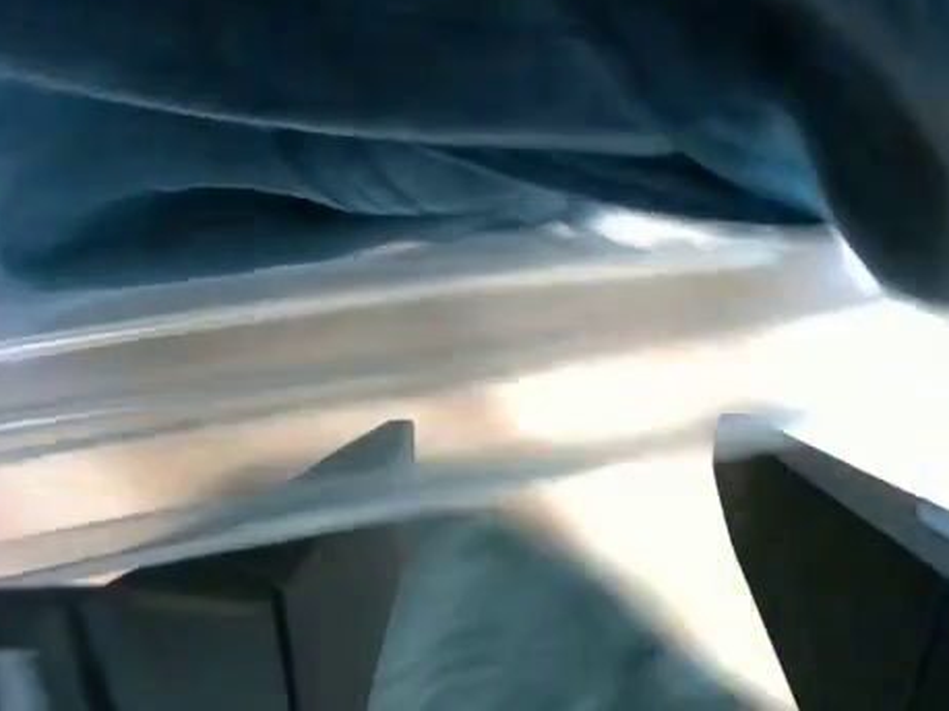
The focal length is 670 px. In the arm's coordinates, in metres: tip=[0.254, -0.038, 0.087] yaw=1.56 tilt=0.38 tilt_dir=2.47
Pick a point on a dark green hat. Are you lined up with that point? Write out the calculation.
Dark green hat: pixel (499, 619)
Spot straight below the gripper: (470, 378)
Offset right in the image ≈ 0.006 m
Offset up in the image ≈ -0.069 m
Image right, in the arm's axes = (cos(yaw), sin(yaw)) = (cos(1.56), sin(1.56)) = (0.011, 1.000)
Image up, in the arm's axes = (-sin(yaw), cos(yaw)) = (-1.000, 0.011)
Move = offset right * image right + offset up * image up = 0.006 * (0.011, 1.000) + (-0.069) * (-1.000, 0.011) = (0.069, 0.005) m
Goal = tip + move = (0.254, -0.038) + (0.069, 0.005) = (0.323, -0.033) m
Distance to move = sqrt(0.069^2 + 0.005^2) = 0.069 m
Lined up (within 0.02 m)? 0.069 >= 0.02, so no
